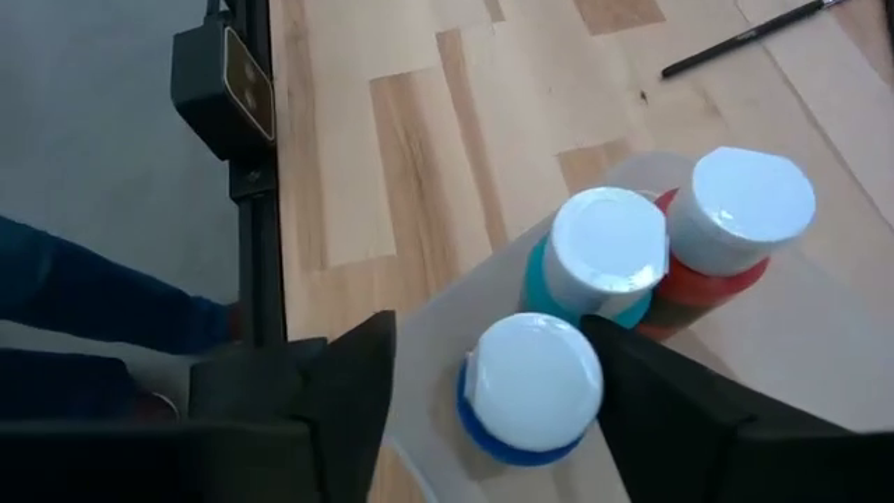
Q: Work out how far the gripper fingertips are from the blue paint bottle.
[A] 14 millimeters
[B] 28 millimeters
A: B
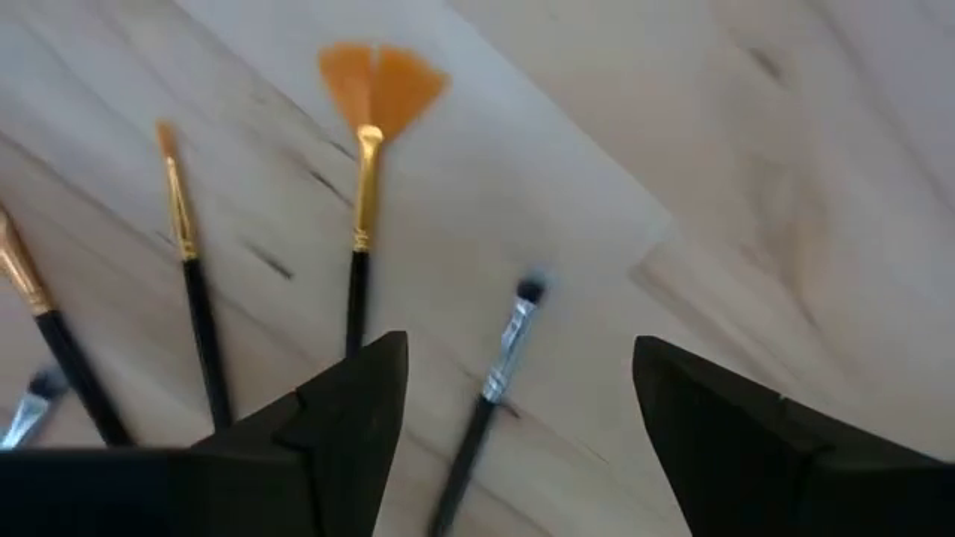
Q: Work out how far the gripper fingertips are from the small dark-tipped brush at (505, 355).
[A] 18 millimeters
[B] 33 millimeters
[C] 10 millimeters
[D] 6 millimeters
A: B
